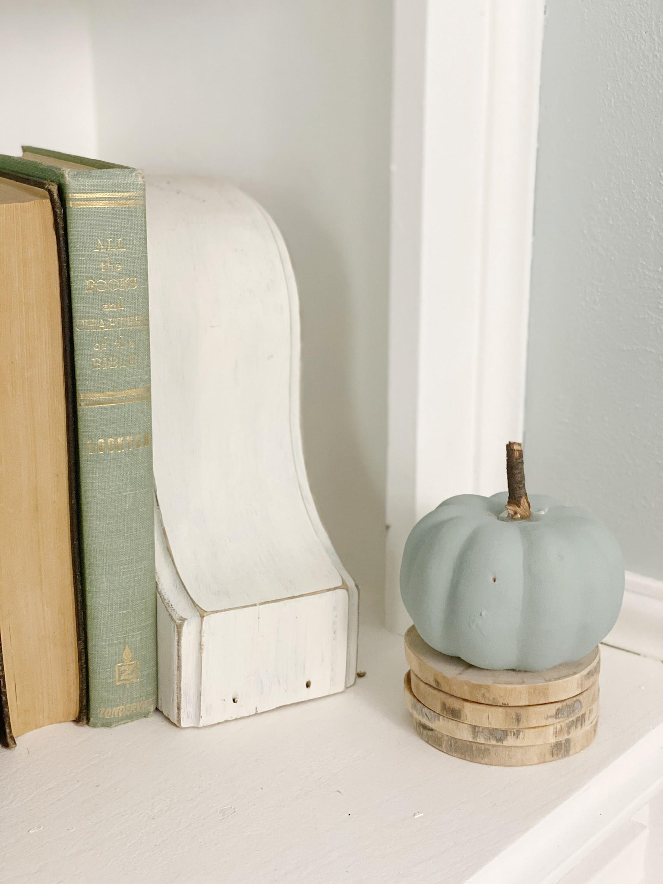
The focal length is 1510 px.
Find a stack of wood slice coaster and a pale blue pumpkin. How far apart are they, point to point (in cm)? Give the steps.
Stack of wood slice coaster: at (500, 707), depth ≈ 59.8 cm
Pale blue pumpkin: at (512, 582), depth ≈ 58.6 cm
Offset across the image ≈ 5.0 cm
Depth offset = 59.8 - 58.6 = 1.2 cm
Straight-line distance = √(offset across the image² + depth offset²) = √(5.0² + 1.2²) = 5.1 cm
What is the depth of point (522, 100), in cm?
69.8
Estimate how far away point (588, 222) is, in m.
0.70
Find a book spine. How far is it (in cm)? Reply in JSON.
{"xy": [116, 438], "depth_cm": 61.2}
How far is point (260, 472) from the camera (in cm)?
67.8
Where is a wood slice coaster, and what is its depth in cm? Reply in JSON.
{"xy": [498, 733], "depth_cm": 60.5}
